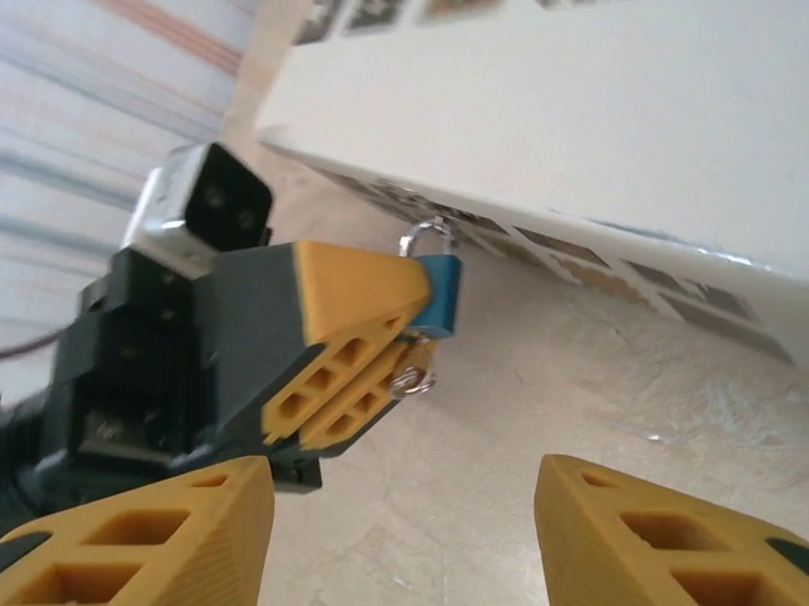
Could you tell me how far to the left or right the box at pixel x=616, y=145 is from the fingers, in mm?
right: 42 millimeters

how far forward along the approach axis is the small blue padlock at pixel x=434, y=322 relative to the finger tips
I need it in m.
about 0.060 meters

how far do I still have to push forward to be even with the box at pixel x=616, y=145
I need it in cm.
about 3.4 centimeters

